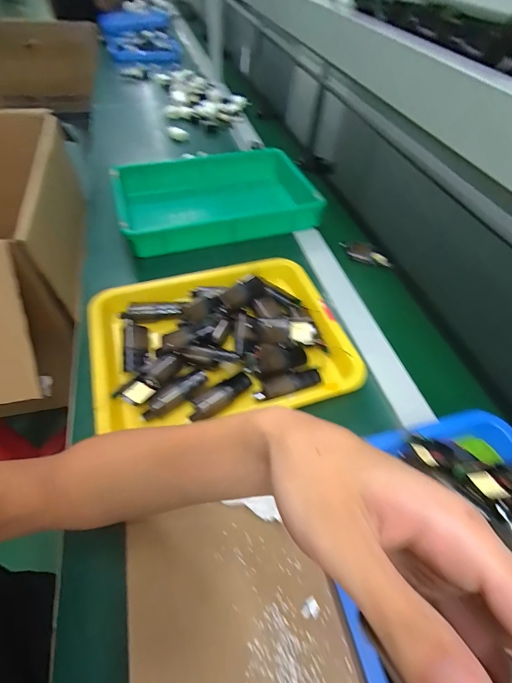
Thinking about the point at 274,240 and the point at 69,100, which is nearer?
the point at 274,240

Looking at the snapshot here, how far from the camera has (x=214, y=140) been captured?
3.156 feet

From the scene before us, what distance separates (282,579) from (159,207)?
2.276ft

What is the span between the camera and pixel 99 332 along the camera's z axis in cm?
46.1

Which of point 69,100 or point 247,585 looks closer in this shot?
point 247,585

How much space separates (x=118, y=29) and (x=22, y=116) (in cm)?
164.2

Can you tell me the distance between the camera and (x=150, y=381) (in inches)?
15.96

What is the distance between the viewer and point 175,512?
0.338m

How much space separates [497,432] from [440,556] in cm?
33.4

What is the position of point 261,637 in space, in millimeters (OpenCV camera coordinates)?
(5, 255, 285)

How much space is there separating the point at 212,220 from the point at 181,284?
0.141 meters

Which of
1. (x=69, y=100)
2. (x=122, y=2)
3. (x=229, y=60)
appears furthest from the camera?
(x=122, y=2)

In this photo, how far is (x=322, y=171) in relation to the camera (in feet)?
2.980

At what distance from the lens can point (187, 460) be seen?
8.30 inches

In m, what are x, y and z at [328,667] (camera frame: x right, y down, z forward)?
(0.061, 0.271, 0.276)

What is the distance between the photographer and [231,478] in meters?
0.202

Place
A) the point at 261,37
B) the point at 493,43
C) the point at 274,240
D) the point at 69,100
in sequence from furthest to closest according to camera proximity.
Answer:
the point at 261,37 → the point at 69,100 → the point at 274,240 → the point at 493,43

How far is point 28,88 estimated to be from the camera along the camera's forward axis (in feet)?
5.179

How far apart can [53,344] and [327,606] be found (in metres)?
0.499

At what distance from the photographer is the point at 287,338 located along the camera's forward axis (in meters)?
0.459

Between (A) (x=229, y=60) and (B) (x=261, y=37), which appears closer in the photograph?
(A) (x=229, y=60)

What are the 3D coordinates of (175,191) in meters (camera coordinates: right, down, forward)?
(-0.179, -0.335, 0.739)

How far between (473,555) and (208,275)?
0.479 metres
